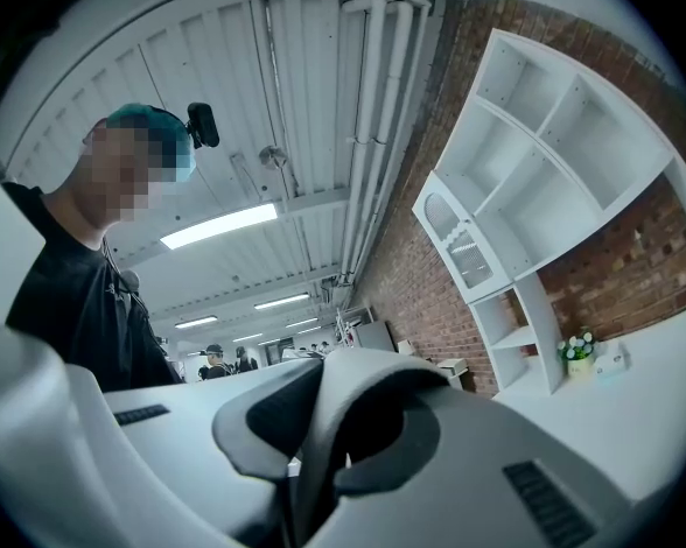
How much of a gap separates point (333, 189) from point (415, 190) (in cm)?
98.5

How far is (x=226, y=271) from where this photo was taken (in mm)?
2733

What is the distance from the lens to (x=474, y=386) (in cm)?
115.2

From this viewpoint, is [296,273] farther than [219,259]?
Yes

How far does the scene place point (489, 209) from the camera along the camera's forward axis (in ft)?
2.090

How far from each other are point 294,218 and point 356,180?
106.3cm

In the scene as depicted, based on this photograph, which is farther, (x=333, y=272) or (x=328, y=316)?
(x=328, y=316)

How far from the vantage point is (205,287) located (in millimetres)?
2903

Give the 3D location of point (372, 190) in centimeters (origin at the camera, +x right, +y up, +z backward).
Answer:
(29.9, 82.6, -164.8)

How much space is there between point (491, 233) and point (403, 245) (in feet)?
4.131

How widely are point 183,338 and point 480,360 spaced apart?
620.2 centimetres

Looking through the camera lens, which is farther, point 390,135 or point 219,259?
point 219,259

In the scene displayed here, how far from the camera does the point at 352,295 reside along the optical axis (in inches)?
174.07

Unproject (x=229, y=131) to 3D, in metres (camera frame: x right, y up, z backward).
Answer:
(-0.907, 1.170, -1.037)

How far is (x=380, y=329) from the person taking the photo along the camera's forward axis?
278.8cm

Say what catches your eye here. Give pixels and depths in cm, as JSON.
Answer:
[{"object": "brick wall", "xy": [429, 250], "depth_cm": 148.4}]

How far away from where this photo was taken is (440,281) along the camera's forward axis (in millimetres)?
1443

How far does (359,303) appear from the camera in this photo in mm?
4190
